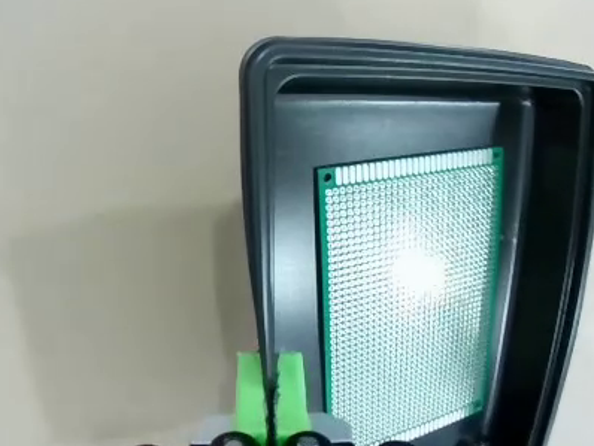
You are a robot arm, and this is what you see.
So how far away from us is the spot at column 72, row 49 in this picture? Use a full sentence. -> Measured from the camera, the spot at column 72, row 49 is 0.177m away.
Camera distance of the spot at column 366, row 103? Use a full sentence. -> The range from the camera to the spot at column 366, row 103 is 0.159m.
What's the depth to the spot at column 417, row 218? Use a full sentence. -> Relative to the camera, the spot at column 417, row 218 sits at a depth of 0.174m.
